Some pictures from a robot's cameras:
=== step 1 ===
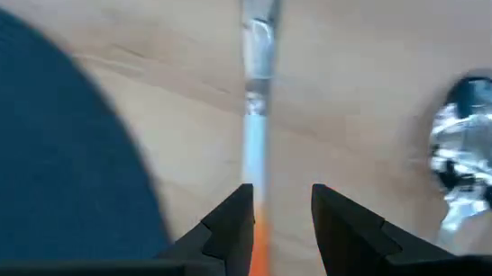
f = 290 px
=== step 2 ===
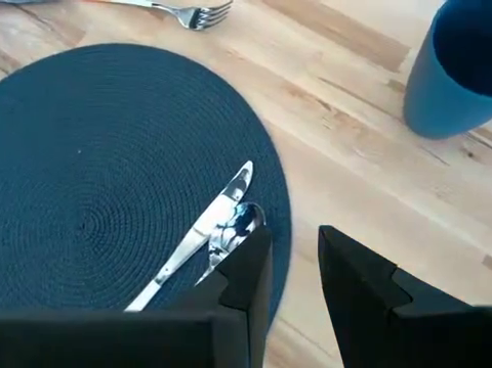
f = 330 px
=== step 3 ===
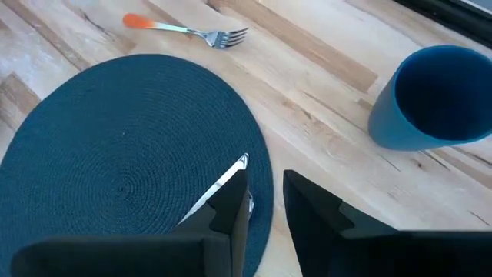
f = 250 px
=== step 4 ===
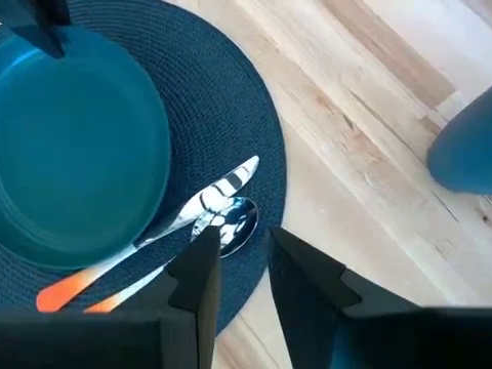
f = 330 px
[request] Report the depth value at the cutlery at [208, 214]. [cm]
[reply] 27.4 cm.
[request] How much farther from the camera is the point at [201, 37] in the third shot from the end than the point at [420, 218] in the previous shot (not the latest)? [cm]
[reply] 8.4 cm.
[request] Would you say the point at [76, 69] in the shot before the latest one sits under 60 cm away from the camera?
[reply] Yes.
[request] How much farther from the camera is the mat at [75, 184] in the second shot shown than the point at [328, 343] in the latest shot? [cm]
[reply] 26.1 cm.
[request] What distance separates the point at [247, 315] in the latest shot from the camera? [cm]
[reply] 27.5 cm.
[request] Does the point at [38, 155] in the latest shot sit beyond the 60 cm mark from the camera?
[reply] No.
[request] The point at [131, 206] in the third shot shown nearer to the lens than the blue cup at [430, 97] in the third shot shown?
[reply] No.
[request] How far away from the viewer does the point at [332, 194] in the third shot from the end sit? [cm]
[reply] 28.7 cm.
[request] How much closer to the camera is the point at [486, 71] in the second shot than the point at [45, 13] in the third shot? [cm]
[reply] 16.1 cm.
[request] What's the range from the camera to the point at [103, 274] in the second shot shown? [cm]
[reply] 30.3 cm.
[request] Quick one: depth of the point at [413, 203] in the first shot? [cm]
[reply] 13.5 cm.
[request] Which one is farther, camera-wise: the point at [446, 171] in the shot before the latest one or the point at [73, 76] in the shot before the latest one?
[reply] The point at [73, 76] in the shot before the latest one.
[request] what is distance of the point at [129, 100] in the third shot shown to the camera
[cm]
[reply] 34.5 cm.
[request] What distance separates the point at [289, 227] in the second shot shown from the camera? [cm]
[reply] 28.6 cm.
